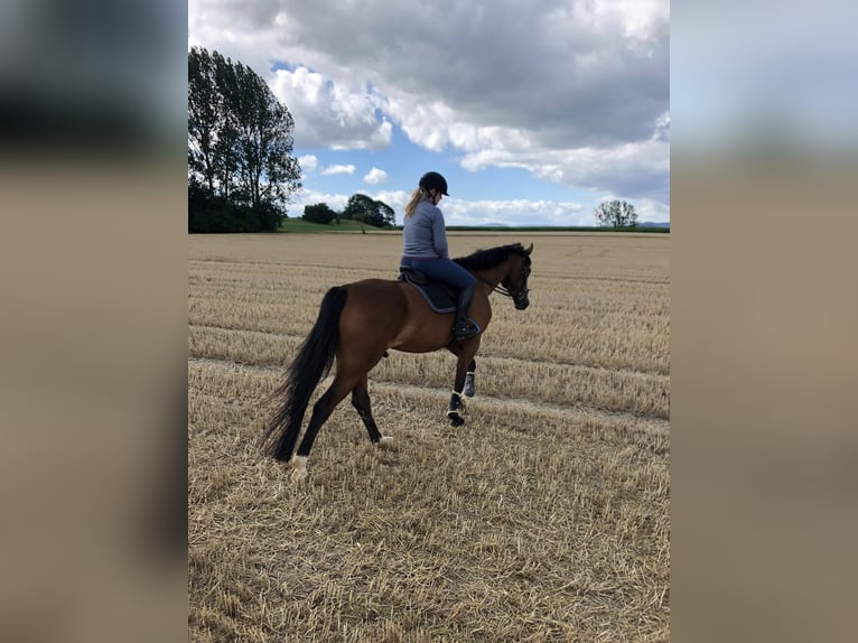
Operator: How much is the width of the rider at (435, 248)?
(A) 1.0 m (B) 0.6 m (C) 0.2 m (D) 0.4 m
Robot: D
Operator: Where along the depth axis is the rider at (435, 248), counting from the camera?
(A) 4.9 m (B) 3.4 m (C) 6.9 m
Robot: A
